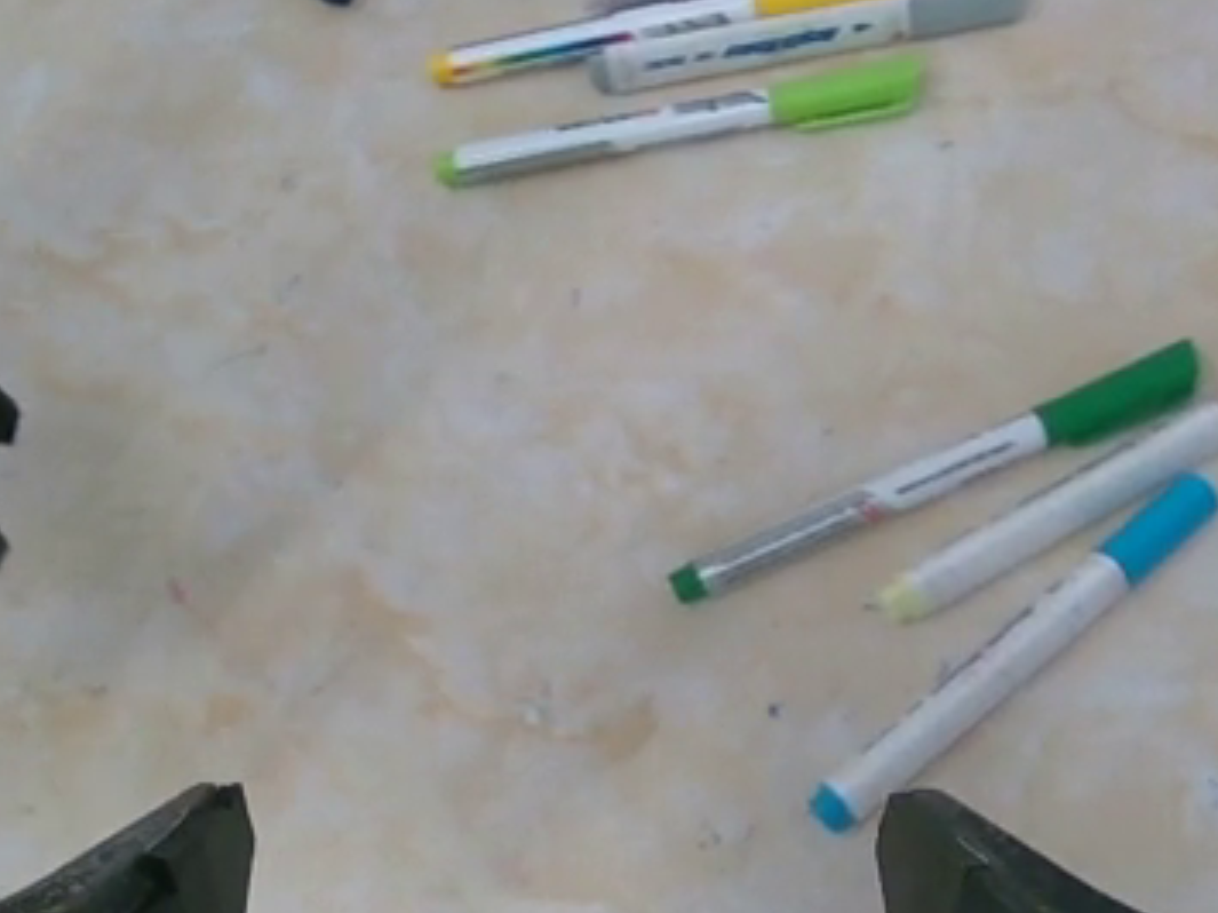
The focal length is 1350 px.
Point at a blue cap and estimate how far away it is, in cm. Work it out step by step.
Position in the image: (1188, 506)
Edge pixels: (1119, 566), (1208, 485)
Span in pixels = sqrt((1208 - 1119)**2 + (566 - 485)**2) = 120 px
True span ~ 2.9 cm
Depth = focal length * true span / span in pixels = 1350 * 2.9 / 120 = 32.6 cm
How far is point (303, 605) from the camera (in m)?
0.37
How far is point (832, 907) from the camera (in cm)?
32.0
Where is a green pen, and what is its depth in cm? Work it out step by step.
Position in the image: (859, 94)
Edge pixels: (441, 177), (922, 81)
Span in pixels = sqrt((922 - 441)**2 + (177 - 81)**2) = 490 px
True span ~ 14.0 cm
Depth = focal length * true span / span in pixels = 1350 * 14.0 / 490 = 38.6 cm
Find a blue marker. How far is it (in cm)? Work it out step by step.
Position in the image: (972, 688)
Edge pixels: (820, 822), (1210, 486)
Span in pixels = sqrt((1210 - 820)**2 + (822 - 486)**2) = 515 px
True span ~ 12.3 cm
Depth = focal length * true span / span in pixels = 1350 * 12.3 / 515 = 32.2 cm
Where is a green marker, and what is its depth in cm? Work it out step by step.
Position in the image: (1147, 386)
Edge pixels: (681, 599), (1199, 363)
Span in pixels = sqrt((1199 - 681)**2 + (599 - 363)**2) = 569 px
True span ~ 14.0 cm
Depth = focal length * true span / span in pixels = 1350 * 14.0 / 569 = 33.2 cm
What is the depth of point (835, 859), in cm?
32.3
